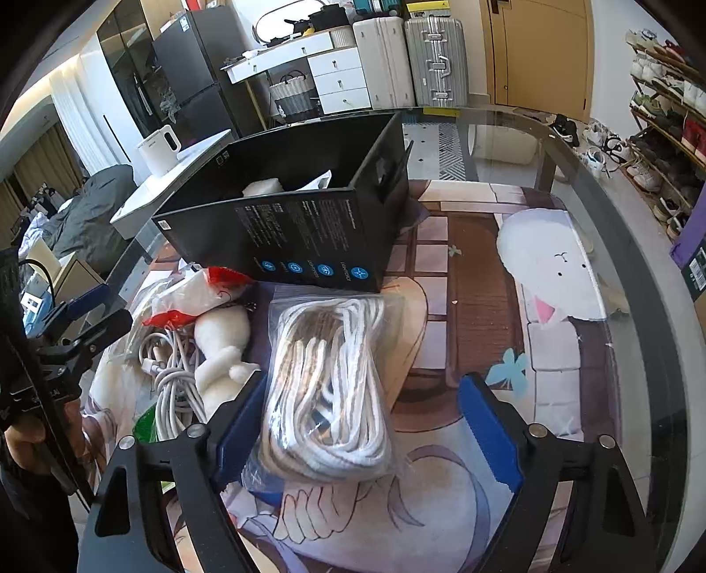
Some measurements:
Q: Report the depth value at the printed mat near (486, 309). Roughly is fine. Reply in plain English.
A: The printed mat near (486, 309) appears at a camera distance of 0.15m.
Q: Distance from point (405, 460) to the printed mat near (486, 309)? Roughly is fine. Reply in plain English.
A: Measured point to point, the printed mat near (486, 309) and point (405, 460) are 0.09m apart.
Q: Find the depth of the plush near (221, 348). Roughly is fine. Reply in plain English.
A: Along the camera's viewing axis, the plush near (221, 348) is 0.13m out.
Q: Determine whether point (189, 403) is positioned at a distance of less than 0.1m from the camera. Yes or no?
A: No
Q: From the camera, how far is point (339, 249)? Roughly is fine. Reply in plain English.
A: Along the camera's viewing axis, point (339, 249) is 0.14m out.
